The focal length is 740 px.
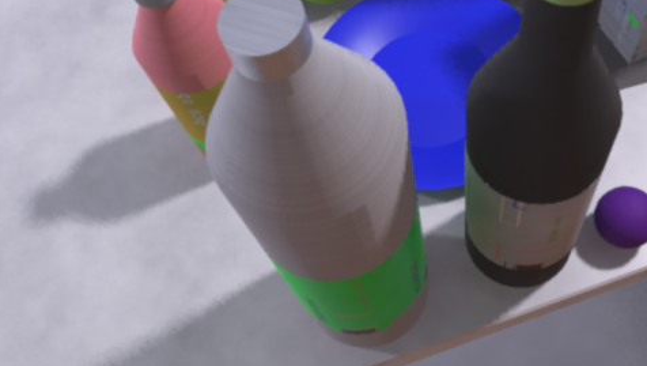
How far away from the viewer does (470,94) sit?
14.18 inches

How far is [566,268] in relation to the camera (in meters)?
0.509

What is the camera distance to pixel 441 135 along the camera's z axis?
56.2cm

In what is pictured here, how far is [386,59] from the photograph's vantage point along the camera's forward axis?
599 mm

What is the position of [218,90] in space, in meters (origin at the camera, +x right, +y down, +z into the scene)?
(-0.069, -0.060, 0.488)

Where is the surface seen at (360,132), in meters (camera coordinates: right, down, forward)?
(0.015, -0.020, 0.289)

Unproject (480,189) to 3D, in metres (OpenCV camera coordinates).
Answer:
(0.085, 0.004, 0.399)

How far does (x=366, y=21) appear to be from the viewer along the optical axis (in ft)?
1.991

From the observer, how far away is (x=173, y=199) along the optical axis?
584 millimetres

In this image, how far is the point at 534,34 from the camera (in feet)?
0.947

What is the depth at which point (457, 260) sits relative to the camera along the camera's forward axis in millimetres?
525

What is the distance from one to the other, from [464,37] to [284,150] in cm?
35.6

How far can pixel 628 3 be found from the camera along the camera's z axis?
523 mm
